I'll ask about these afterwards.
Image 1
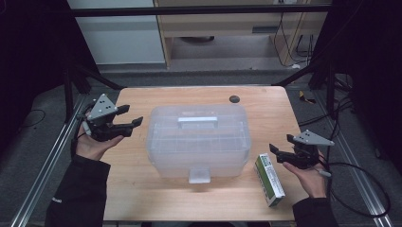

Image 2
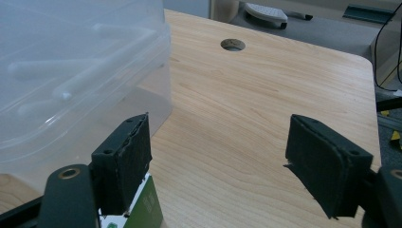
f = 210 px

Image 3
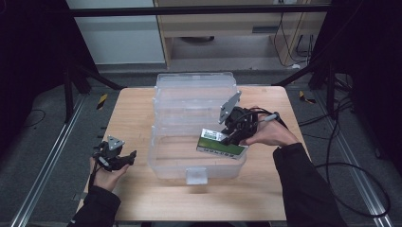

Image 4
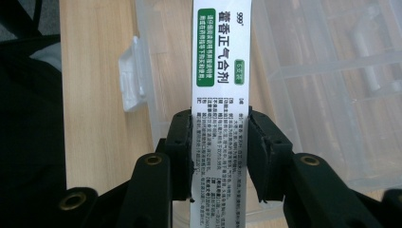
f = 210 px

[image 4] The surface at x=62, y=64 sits 12 inches from the camera.
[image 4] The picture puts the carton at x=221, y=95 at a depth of 4 inches.
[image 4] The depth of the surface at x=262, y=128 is 3 inches.
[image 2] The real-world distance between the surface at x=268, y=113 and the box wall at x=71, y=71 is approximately 9 inches.
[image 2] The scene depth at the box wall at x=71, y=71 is 6 inches.
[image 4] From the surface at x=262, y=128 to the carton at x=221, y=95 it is 1 inch.
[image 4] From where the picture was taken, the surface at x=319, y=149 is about 12 inches away.
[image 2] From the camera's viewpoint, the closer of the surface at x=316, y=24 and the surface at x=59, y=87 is the surface at x=59, y=87.
